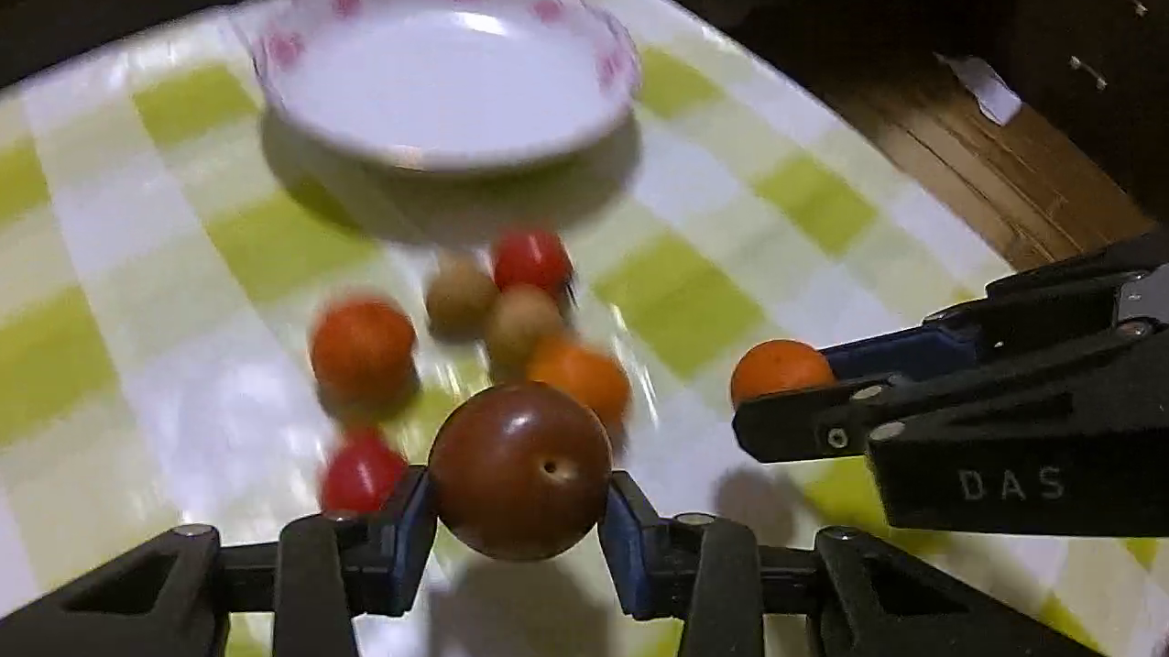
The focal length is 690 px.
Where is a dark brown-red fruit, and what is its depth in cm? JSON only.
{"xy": [521, 469], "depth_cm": 13.1}
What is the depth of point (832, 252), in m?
0.298
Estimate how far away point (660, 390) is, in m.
0.241
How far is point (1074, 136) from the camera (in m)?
1.050
